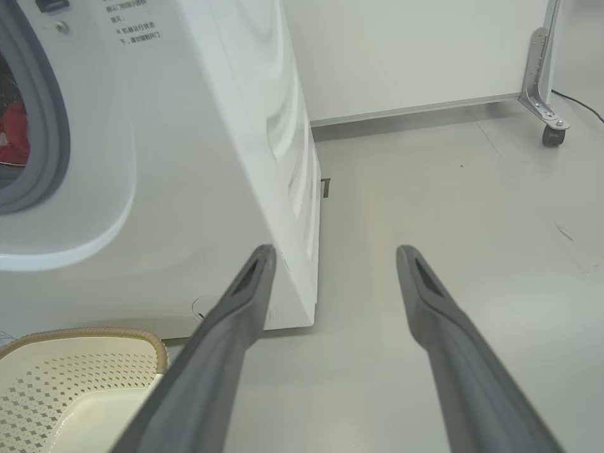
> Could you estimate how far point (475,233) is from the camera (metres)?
It's 0.547 metres away.
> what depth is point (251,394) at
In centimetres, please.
Depth: 41.9 centimetres.
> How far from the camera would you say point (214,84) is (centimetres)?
Somewhere near 21.7 centimetres.
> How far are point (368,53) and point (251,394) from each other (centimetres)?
About 73.3 centimetres.
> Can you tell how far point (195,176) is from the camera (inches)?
It's 10.5 inches away.
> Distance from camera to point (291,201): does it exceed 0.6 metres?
No.
